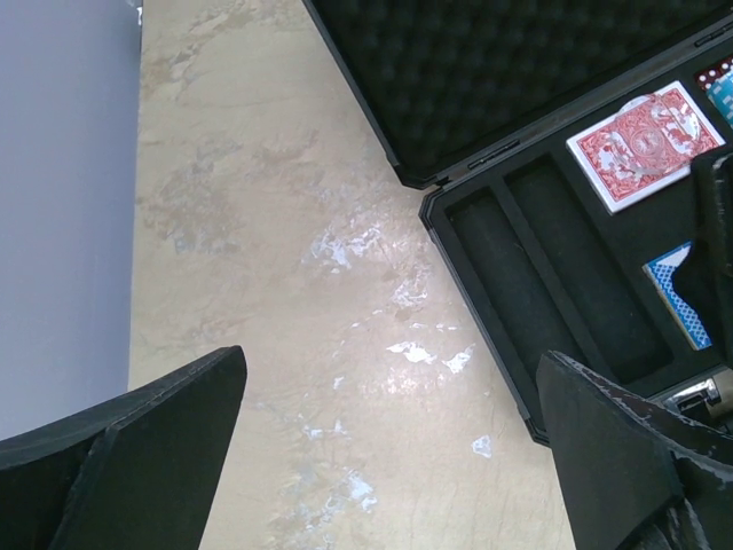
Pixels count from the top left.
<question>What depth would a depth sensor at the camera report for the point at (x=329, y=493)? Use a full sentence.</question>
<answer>Looking through the camera, the point at (x=329, y=493) is about 42.2 cm away.</answer>
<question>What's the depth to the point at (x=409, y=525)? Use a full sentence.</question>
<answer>The estimated depth of the point at (x=409, y=525) from the camera is 39.7 cm.</answer>
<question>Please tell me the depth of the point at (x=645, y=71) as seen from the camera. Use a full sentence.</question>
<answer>The point at (x=645, y=71) is at a depth of 34.9 cm.</answer>
